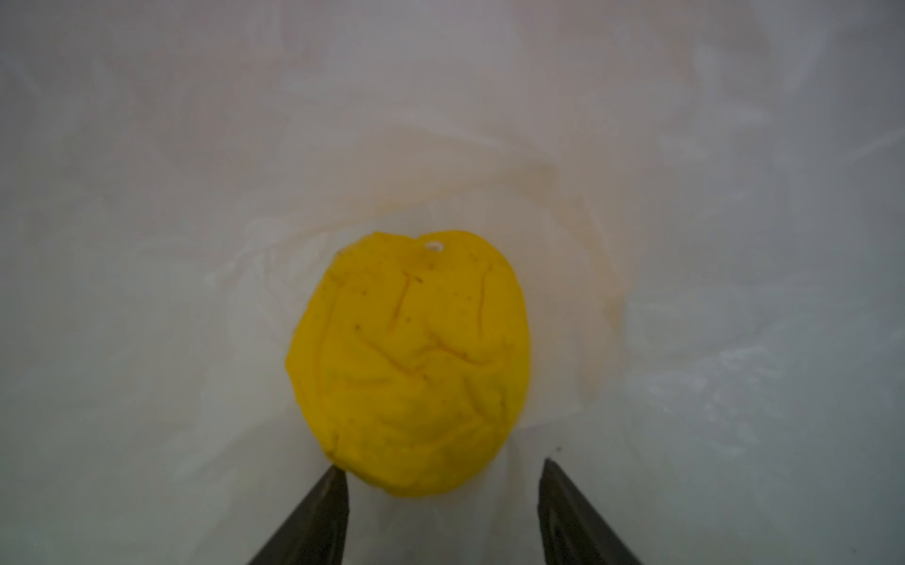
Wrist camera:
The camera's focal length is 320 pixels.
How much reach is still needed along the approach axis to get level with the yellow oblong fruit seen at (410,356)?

Roughly 11 millimetres.

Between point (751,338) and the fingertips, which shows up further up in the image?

Point (751,338).

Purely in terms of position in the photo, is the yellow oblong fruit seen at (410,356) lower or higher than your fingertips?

Higher.

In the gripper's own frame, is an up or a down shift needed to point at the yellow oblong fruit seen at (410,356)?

Up.

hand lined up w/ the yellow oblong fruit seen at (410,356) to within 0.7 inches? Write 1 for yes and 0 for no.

0

